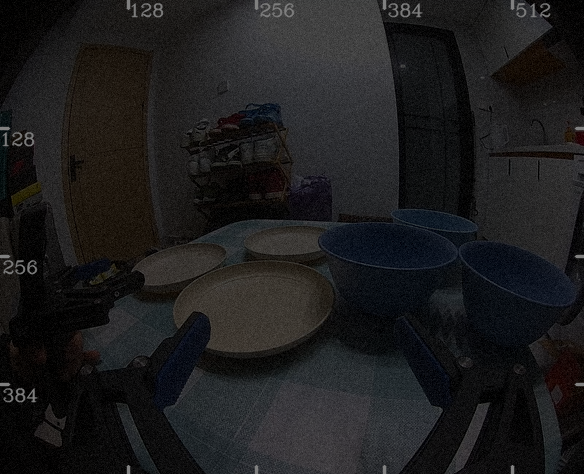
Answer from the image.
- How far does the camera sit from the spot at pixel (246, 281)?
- 323 millimetres
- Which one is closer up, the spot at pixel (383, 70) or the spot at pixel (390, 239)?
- The spot at pixel (390, 239)
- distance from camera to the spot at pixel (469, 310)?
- 185 millimetres
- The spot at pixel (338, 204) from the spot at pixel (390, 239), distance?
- 1082 millimetres
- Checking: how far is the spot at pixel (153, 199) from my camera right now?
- 1836 millimetres
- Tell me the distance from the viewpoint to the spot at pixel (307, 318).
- 237 millimetres
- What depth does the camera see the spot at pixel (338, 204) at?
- 1359 millimetres
